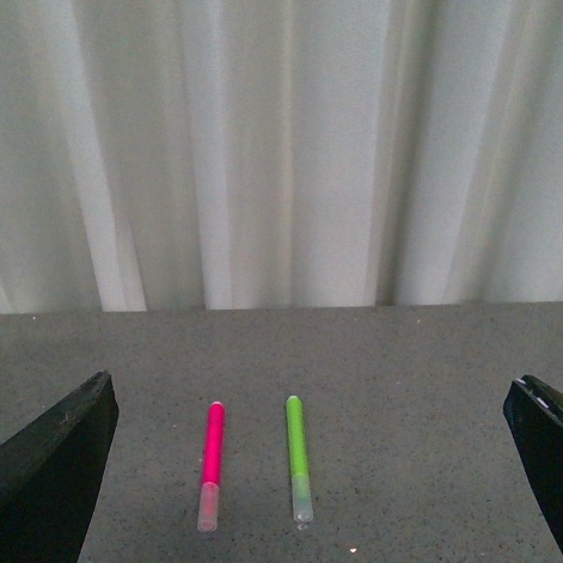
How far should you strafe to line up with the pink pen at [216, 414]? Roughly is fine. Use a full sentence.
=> The lateral move that lines the hand up with the pink pen is 6 cm to the left.
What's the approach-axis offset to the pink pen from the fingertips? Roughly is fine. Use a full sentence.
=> The approach depth from the fingertips to the pink pen is about 27 cm.
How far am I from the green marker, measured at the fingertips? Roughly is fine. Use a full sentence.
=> The straight-line distance between the gripper tips and the green marker is 35 cm.
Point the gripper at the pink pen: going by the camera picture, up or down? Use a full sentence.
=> In image space, the end effector points at the pink pen after moving down.
